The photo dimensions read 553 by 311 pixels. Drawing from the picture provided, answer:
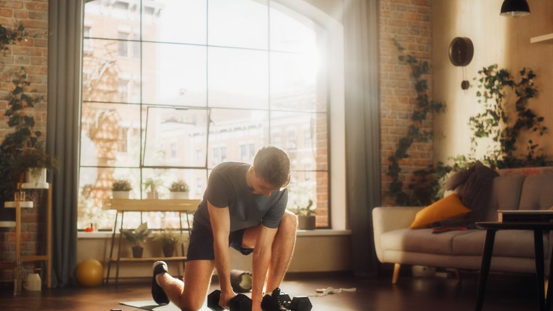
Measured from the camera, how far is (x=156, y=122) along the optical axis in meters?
7.47

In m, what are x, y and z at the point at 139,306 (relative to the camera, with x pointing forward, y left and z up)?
(4.68, 0.89, -0.98)

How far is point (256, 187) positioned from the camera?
140 inches

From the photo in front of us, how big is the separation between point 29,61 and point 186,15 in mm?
1950

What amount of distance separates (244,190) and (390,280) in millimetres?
3510

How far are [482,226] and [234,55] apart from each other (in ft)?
18.4

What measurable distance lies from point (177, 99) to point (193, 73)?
33cm

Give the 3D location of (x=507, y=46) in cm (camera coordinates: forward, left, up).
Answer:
(705, -223, 105)

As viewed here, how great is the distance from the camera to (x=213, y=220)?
12.0 ft

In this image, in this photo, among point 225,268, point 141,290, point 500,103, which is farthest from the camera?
point 500,103

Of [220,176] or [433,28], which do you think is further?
[433,28]

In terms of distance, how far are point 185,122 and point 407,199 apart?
249 cm

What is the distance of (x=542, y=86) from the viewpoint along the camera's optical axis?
6651 millimetres

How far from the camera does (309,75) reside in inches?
323

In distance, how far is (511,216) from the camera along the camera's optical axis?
104 inches

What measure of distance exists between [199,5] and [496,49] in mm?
3117

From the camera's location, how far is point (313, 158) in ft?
26.5

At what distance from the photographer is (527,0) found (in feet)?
22.3

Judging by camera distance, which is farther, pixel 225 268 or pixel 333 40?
pixel 333 40

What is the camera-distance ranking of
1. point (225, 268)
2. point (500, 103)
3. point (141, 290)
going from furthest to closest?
point (500, 103), point (141, 290), point (225, 268)

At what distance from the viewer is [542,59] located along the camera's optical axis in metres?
6.66

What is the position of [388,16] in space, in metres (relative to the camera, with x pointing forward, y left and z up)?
(7.92, -1.21, 1.51)

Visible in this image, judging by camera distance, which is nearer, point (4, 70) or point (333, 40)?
point (4, 70)
